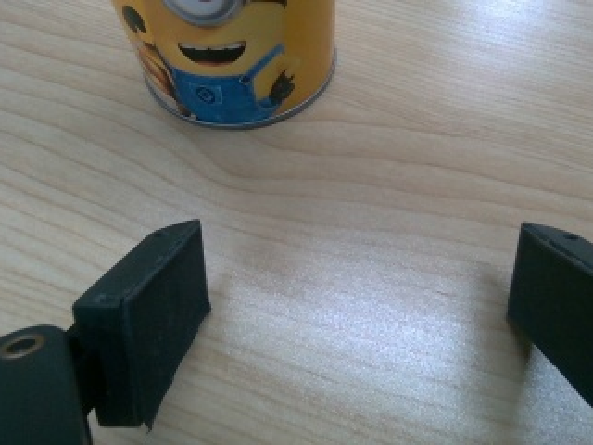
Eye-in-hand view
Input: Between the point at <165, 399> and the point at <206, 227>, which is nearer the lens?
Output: the point at <165, 399>
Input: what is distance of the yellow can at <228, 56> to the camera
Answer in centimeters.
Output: 10.9 centimetres
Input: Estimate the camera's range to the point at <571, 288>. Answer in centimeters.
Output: 6.8 centimetres
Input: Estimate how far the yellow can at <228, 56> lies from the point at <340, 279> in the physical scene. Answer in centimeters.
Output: 6.6 centimetres
